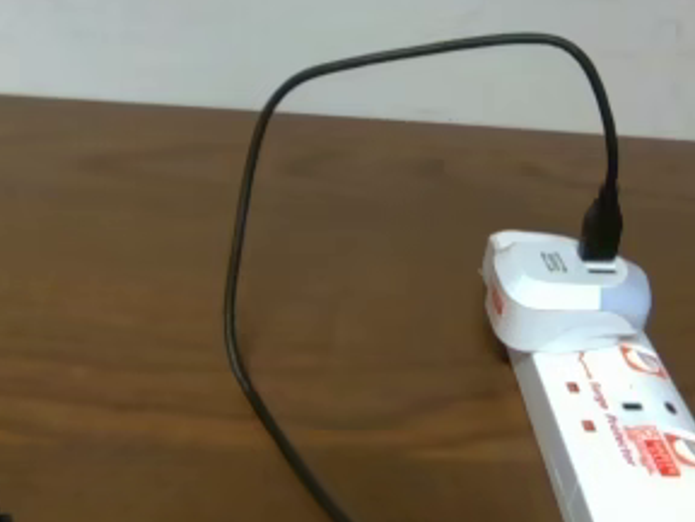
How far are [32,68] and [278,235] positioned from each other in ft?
0.90

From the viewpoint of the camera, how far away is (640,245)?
47.8cm

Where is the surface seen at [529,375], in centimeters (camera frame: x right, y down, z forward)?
(8.1, 5.1, 35.0)

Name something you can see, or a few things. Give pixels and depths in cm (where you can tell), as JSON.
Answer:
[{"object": "white adapter", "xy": [546, 279], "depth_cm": 34.4}, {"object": "cable", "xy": [232, 296]}, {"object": "strip", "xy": [633, 445], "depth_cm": 29.9}]

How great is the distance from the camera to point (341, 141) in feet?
1.88

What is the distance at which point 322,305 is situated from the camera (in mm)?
406

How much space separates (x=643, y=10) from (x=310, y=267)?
1.133ft

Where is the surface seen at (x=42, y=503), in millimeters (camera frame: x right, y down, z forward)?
(-113, 90, 293)

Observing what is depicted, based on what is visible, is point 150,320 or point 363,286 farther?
point 363,286

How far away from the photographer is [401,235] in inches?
18.49

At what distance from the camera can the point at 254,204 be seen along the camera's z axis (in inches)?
19.28

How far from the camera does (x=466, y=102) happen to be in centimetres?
62.3

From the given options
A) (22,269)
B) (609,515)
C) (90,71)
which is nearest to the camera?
(609,515)

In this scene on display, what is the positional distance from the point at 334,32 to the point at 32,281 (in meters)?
0.30

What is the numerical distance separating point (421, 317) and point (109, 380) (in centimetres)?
15.5

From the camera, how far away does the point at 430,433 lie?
0.33 metres

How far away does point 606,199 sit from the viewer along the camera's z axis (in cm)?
33.9

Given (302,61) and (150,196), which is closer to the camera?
(150,196)
